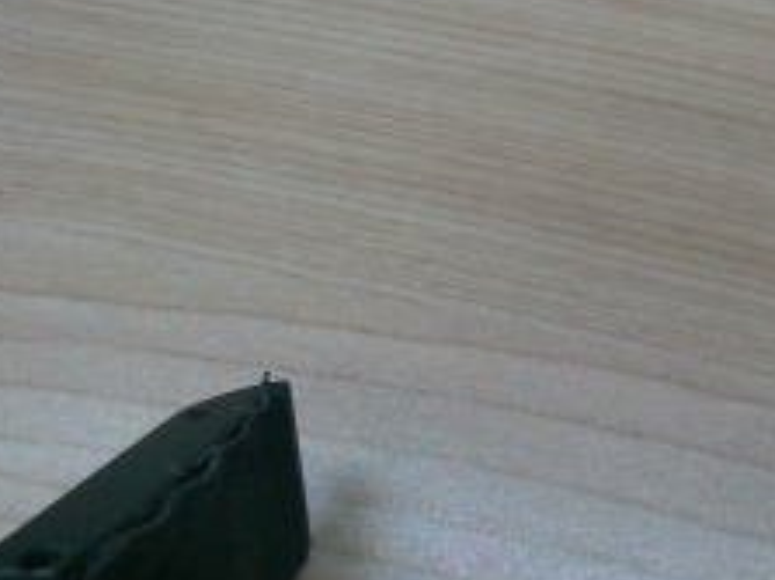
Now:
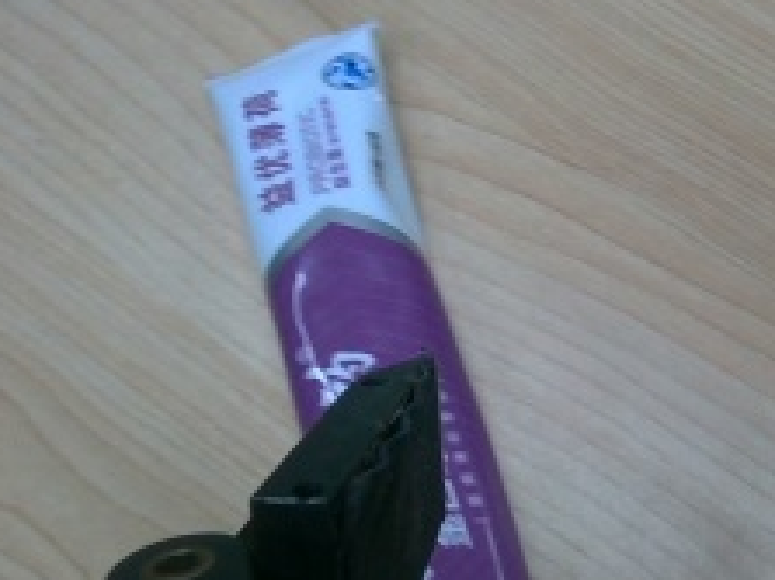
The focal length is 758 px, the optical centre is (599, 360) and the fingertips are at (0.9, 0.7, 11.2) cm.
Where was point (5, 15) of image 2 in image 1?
out of view
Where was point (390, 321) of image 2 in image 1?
out of view
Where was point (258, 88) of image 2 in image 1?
out of view
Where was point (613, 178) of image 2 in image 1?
[7, 204]
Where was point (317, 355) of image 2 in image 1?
out of view
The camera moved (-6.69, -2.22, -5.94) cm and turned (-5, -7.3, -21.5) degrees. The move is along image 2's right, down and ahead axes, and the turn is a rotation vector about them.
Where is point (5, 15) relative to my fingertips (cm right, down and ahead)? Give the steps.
Match in image 1: out of view, so can't triangulate
Depth: about 20.2 cm
Right of the camera: about -16.0 cm
Down from the camera: about -9.3 cm
Offset = (right, down, depth) - fingertips = (-16.0, -9.3, 20.2) - (0.9, 0.7, 11.2) = (-16.9, -10.0, 9.0) cm
If I closed now, would that point be between the fingertips? no
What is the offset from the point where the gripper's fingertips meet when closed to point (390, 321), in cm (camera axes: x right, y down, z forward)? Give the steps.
Match in image 1: out of view, so can't triangulate
Depth: about 15.1 cm
Right of the camera = (x - centre x) * depth / focal length = (390 - 599) * 15.1 / 758 = -4.2 cm
Down from the camera = (y - centre y) * depth / focal length = (321 - 360) * 15.1 / 758 = -0.8 cm
Offset = (right, down, depth) - fingertips = (-4.2, -0.8, 15.1) - (0.9, 0.7, 11.2) = (-5.1, -1.5, 3.9) cm
If I closed now, would that point be between the fingertips? no
